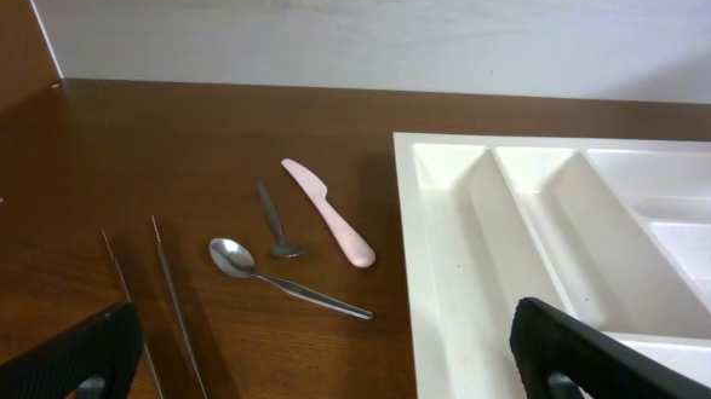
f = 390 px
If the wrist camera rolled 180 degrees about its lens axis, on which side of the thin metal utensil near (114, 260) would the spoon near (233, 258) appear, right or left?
Left
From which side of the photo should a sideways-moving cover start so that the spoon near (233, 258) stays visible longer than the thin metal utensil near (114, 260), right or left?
Left
